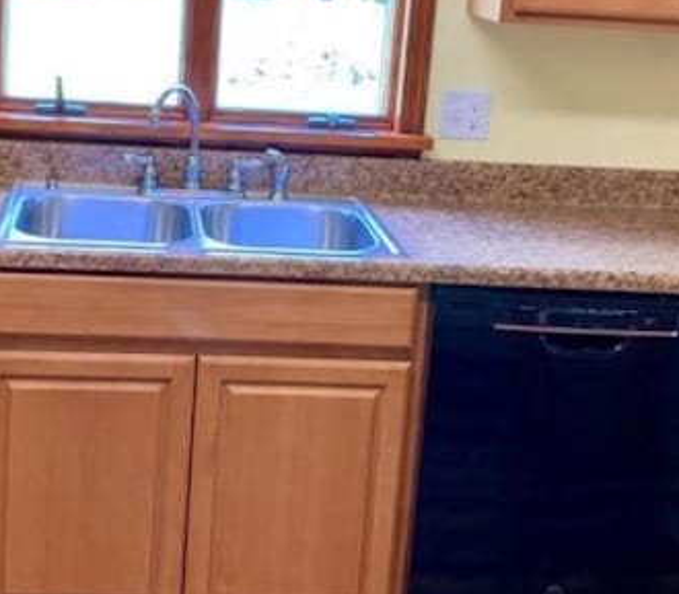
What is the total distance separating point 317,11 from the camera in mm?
2785

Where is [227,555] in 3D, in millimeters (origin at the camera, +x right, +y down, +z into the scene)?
(-223, 507, 2416)

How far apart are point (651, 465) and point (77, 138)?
1392 millimetres

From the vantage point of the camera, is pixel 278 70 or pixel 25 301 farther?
pixel 278 70

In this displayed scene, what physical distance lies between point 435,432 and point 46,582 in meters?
0.81

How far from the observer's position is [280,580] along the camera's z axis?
245 centimetres

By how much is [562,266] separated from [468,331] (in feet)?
0.72

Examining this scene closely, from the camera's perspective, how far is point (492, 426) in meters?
2.39

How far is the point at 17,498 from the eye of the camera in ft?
7.57

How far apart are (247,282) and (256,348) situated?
13 centimetres

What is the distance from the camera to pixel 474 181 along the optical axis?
9.35ft

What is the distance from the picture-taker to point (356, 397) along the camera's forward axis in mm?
2352

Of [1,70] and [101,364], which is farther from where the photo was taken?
[1,70]

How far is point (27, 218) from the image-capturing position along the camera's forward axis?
2.48 metres

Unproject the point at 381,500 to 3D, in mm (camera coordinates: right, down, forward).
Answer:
(79, 395, 2422)

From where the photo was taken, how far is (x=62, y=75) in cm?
271

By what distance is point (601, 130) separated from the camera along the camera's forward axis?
9.46ft

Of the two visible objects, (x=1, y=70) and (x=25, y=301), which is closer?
(x=25, y=301)

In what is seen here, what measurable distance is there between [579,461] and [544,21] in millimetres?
904

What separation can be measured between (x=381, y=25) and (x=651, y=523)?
1239 millimetres

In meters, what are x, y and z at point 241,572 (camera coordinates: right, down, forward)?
(-0.20, 0.54, 2.43)
